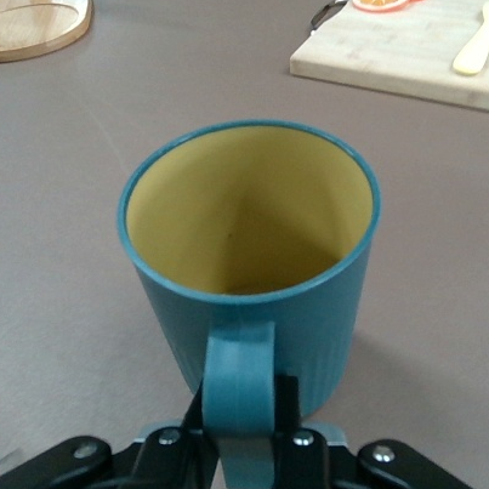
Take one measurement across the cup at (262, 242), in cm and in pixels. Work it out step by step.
Real size ≈ 11.1 cm
Endpoints: (212, 127), (329, 396)
Size in pixels = √((329 - 212)² + (396 - 127)²) = 293 px
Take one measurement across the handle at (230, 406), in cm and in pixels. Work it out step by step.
Real size ≈ 1.7 cm
Endpoints: (203, 406), (273, 406)
Size in pixels = 273 - 203 = 70 px
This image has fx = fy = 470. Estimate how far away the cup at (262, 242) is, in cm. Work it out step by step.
Depth = focal length · real size / size in pixels = 470 · 11.1 / 293 = 17.8 cm
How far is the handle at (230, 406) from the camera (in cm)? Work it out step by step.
Depth = focal length · real size / size in pixels = 470 · 1.7 / 70 = 11.4 cm
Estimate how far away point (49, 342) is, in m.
0.236
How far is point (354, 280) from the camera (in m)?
0.135
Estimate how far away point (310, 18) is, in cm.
49.9
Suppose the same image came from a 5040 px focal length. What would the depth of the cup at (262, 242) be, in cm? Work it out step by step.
Depth = focal length · real size / size in pixels = 5040 · 11.1 / 293 = 190.9 cm
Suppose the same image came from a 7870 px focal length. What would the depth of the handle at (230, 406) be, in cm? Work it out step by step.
Depth = focal length · real size / size in pixels = 7870 · 1.7 / 70 = 191.1 cm
